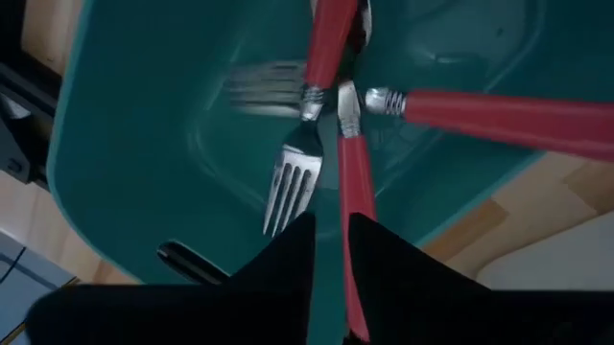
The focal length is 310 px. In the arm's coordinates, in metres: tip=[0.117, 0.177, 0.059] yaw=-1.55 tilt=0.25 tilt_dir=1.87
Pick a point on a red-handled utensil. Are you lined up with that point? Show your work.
Red-handled utensil: pixel (355, 182)
Where the gripper would land: (350, 187)
Gap right in the image ≈ 0.002 m
Gap up in the image ≈ 0.002 m
Image right, in the arm's axes = (cos(yaw), sin(yaw)) = (cos(-1.55), sin(-1.55)) = (0.021, -1.000)
Image up, in the arm's axes = (-sin(yaw), cos(yaw)) = (1.000, 0.021)
Move = gap right × image right + gap up × image up = 0.002 × (0.021, -1.000) + 0.002 × (1.000, 0.021) = (0.002, -0.002) m
Goal = tip + move = (0.117, 0.177) + (0.002, -0.002) = (0.119, 0.175) m
Length of the move = √(0.002² + (-0.002)²) = 0.003 m
Lined up (within 0.02 m)? 0.003 < 0.02, so yes
